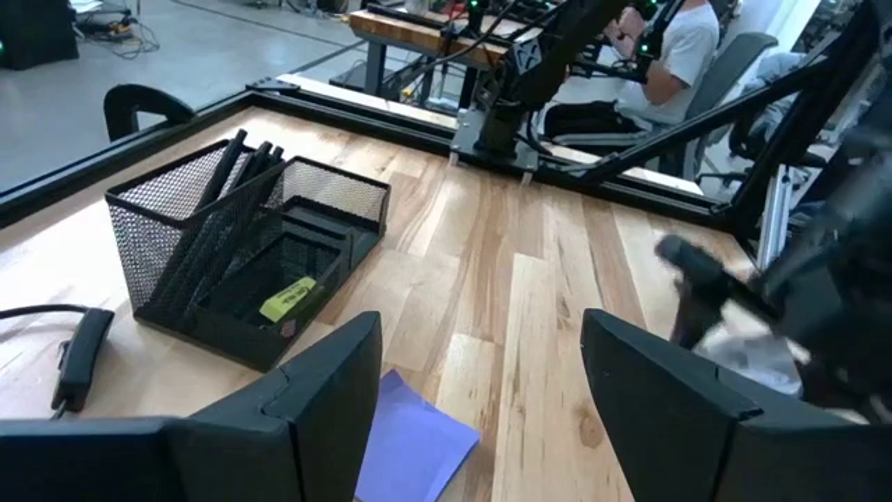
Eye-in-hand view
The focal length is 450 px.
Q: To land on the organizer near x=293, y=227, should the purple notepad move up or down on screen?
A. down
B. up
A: B
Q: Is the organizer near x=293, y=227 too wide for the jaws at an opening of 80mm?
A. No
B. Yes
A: B
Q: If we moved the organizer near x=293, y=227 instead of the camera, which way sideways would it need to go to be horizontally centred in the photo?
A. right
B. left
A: A
